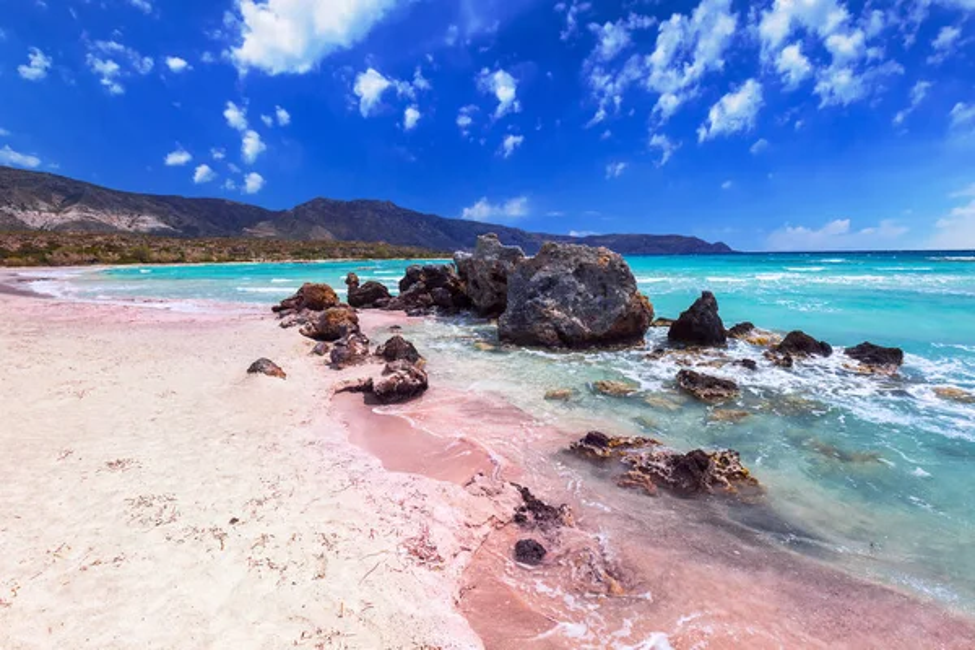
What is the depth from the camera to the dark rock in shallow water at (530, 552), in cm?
403.9
